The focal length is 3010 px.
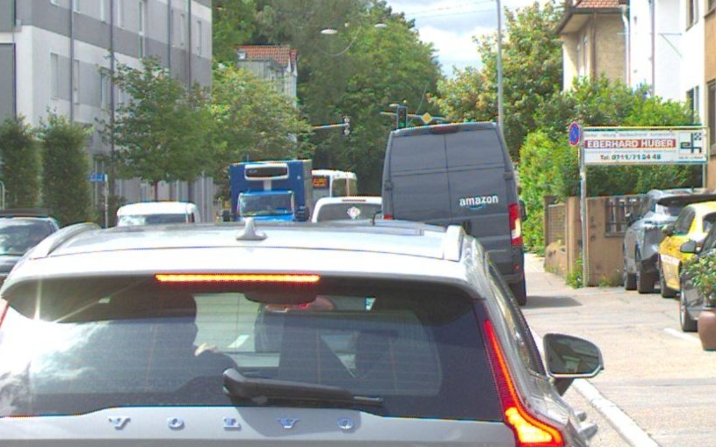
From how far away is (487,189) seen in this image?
144 feet

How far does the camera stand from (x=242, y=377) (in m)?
8.65

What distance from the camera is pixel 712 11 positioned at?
65581 millimetres

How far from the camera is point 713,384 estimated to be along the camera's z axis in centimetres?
2589

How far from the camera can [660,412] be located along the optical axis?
2268 centimetres

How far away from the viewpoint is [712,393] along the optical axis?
24764mm
